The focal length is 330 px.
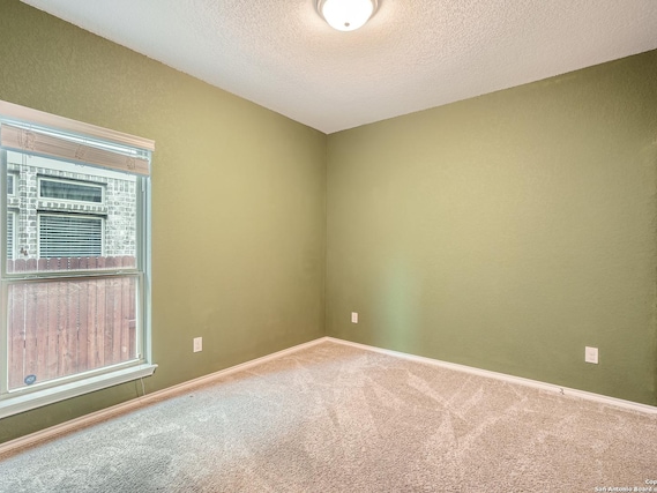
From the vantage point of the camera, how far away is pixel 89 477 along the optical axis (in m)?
1.67

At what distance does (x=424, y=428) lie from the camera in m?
2.14

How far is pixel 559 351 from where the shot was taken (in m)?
2.75

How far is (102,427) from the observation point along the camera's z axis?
214 centimetres

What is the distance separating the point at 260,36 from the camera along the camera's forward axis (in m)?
2.25

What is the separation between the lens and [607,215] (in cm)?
256

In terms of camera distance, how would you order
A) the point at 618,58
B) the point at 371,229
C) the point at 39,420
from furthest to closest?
the point at 371,229 → the point at 618,58 → the point at 39,420

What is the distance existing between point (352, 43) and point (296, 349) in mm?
3023

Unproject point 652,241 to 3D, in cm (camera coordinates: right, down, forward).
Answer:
(232, -3, 242)

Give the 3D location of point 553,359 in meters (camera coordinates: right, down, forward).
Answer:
(1.86, 0.93, 2.78)

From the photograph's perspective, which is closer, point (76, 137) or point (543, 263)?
point (76, 137)

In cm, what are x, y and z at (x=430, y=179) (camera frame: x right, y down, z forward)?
(104, -68, 343)

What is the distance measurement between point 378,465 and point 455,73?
286 centimetres

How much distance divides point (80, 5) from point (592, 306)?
161 inches

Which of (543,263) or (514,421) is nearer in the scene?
(514,421)

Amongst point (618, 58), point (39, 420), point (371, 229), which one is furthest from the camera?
point (371, 229)

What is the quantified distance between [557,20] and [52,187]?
3.38 metres

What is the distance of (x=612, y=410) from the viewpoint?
2.42 metres

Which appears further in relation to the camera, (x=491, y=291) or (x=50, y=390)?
(x=491, y=291)

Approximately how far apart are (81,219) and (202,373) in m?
1.56

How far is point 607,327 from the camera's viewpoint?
2564 mm

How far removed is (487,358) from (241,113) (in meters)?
3.28

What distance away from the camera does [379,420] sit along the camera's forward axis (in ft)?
7.36
